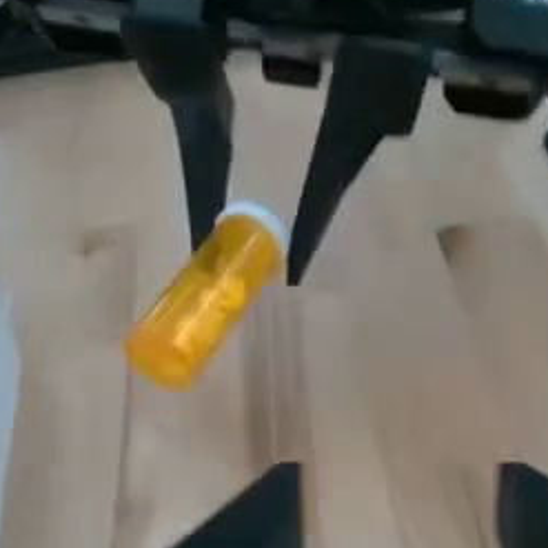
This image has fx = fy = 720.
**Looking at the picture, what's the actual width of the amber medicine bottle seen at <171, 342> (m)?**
0.023m

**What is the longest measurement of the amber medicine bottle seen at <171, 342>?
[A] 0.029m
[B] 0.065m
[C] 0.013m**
[B] 0.065m

